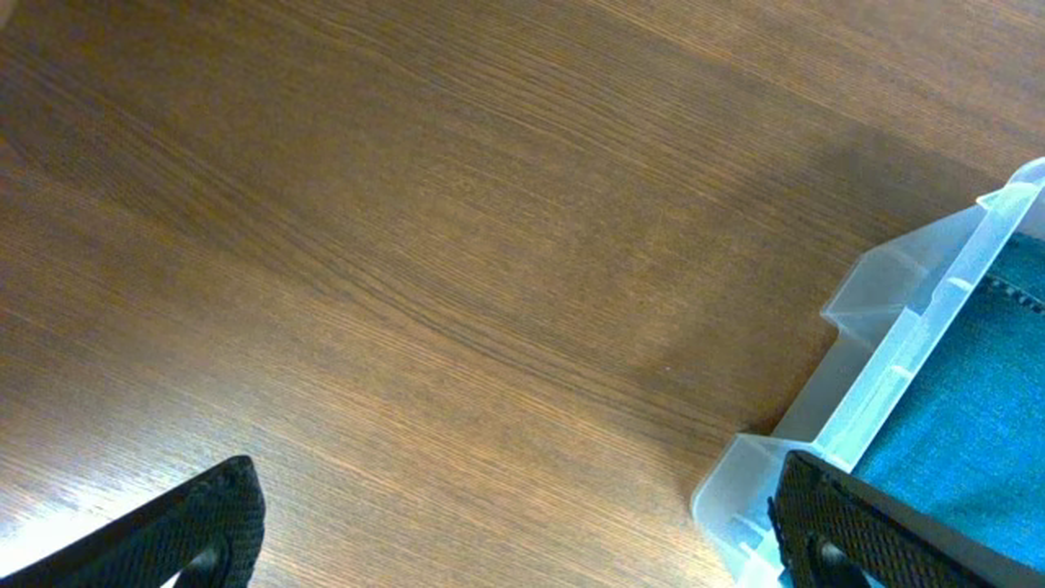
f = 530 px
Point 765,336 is 0 millimetres above the table.
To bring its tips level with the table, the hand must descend 274 millimetres.
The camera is 372 millimetres above the table.
